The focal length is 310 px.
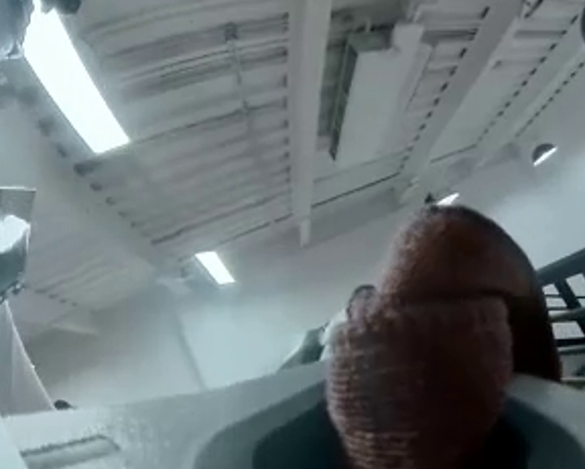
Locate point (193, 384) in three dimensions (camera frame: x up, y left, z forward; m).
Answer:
(-2.127, 1.492, 4.445)

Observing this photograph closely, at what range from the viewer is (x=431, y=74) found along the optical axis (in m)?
2.667

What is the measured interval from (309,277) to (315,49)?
3662 mm

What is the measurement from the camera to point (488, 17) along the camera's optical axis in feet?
6.511

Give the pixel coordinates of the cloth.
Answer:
[429, 372]

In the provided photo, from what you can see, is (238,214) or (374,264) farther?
(374,264)

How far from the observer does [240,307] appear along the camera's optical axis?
475.1 centimetres

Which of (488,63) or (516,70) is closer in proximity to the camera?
(488,63)

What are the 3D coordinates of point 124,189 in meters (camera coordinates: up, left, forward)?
(0.362, 1.496, 2.760)

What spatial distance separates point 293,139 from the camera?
2772mm

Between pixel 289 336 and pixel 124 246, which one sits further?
pixel 289 336

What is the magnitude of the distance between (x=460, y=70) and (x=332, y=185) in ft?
7.478

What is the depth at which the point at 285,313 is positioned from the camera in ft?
15.520

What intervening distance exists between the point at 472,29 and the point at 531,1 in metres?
0.933

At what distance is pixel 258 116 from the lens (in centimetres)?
257.0

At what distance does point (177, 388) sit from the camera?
4.428 meters

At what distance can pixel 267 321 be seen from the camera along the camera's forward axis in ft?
15.413

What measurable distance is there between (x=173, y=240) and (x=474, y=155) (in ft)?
17.005
